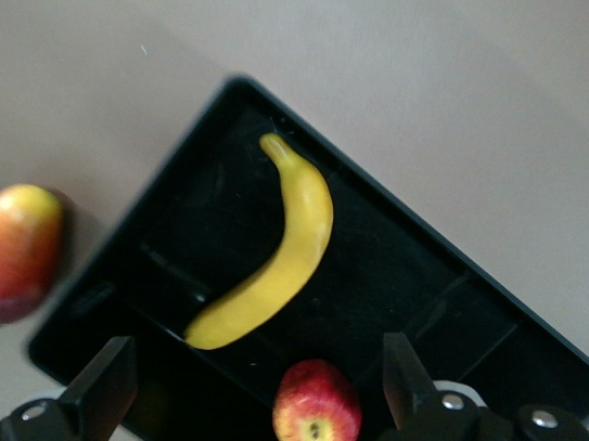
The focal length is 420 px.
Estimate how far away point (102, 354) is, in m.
0.133
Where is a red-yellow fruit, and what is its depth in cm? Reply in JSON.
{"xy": [12, 251], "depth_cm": 31.8}
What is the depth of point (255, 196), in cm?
35.2
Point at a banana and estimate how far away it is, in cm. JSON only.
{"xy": [303, 235], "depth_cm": 31.7}
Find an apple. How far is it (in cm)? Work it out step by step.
Location: (314, 405)
Endpoints: (276, 400), (357, 400)
Size in the image = 357 - 276 = 81 px
True size ≈ 6.5 cm
Distance = focal length * true size / size in the image = 420 * 6.5 / 81 = 33.7 cm
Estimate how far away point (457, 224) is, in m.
0.350
